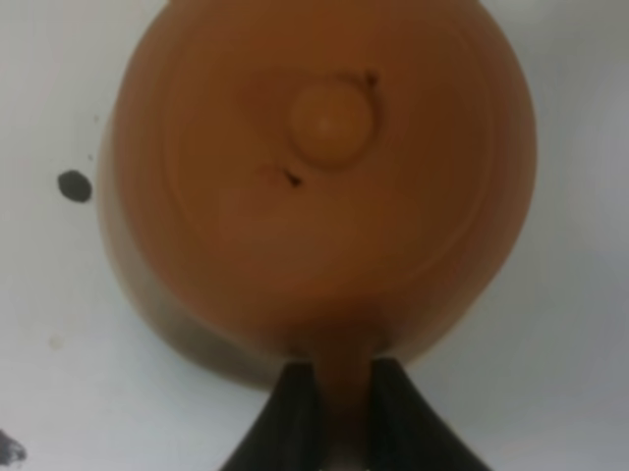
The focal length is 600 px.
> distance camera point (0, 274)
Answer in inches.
About 6.7 inches.
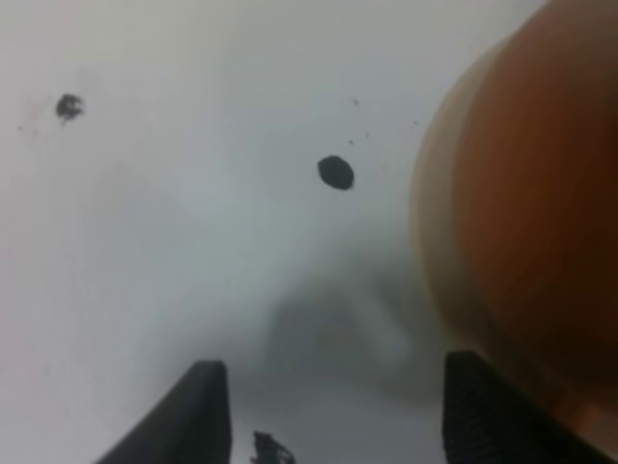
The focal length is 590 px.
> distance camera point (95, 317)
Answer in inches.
About 6.0 inches.
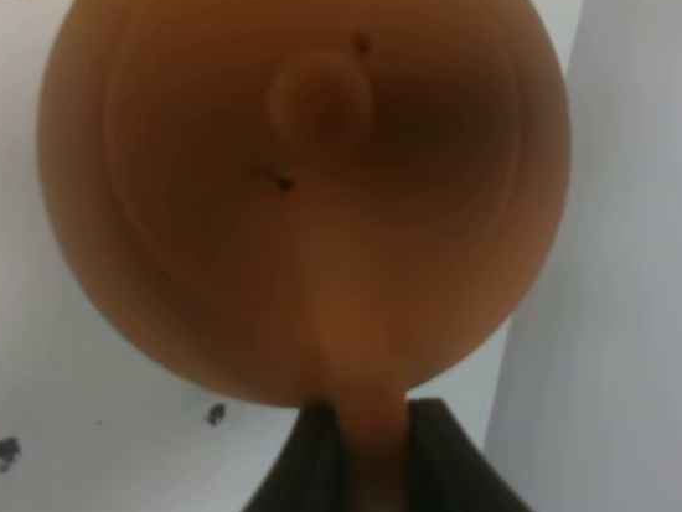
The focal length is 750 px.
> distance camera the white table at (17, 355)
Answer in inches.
About 7.6 inches.
